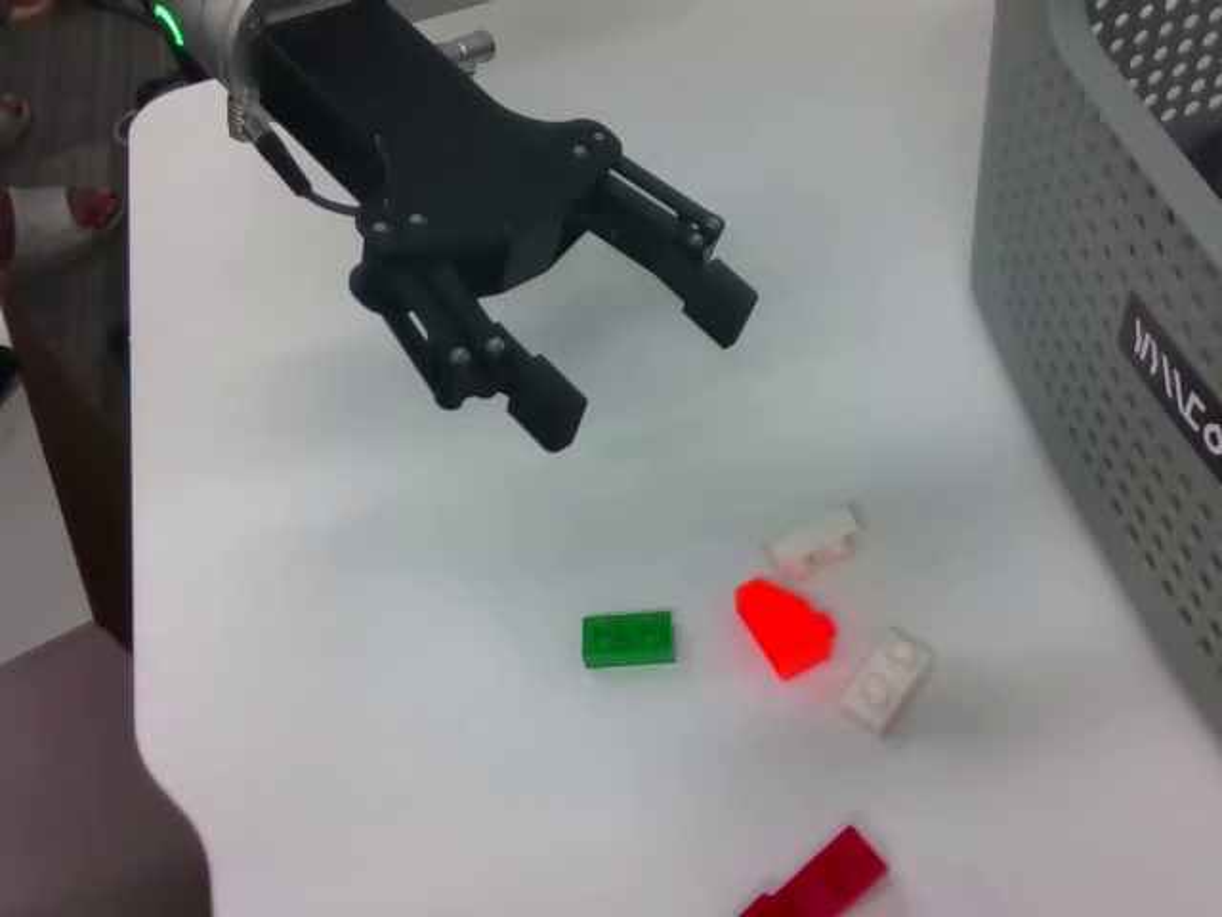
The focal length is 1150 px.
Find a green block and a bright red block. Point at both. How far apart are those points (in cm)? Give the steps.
Green block: at (631, 639), depth ≈ 39.5 cm
Bright red block: at (787, 627), depth ≈ 38.6 cm
Offset across the image ≈ 5.2 cm
Depth offset = 39.5 - 38.6 = 0.9 cm
Straight-line distance = sqrt(offset across the image^2 + depth offset^2) = sqrt(5.2^2 + 0.9^2) = 5.3 cm
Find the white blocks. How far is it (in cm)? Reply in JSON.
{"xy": [810, 543], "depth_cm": 40.6}
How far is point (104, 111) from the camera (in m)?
1.943
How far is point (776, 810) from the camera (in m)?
0.365
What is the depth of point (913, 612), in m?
0.397
